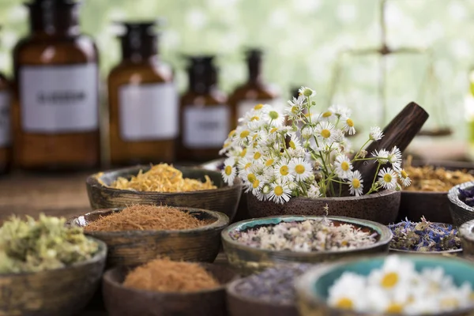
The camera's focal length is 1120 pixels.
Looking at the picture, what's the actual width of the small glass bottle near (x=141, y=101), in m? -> Approx. 0.084 meters
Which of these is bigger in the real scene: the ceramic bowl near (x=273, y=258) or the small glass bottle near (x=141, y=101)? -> The small glass bottle
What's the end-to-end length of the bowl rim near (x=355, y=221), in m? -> Approx. 0.119 meters
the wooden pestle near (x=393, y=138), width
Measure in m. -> Approx. 0.024 meters
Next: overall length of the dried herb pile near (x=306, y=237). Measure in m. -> Approx. 0.101 meters
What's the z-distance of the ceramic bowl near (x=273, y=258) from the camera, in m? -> Approx. 0.749 meters
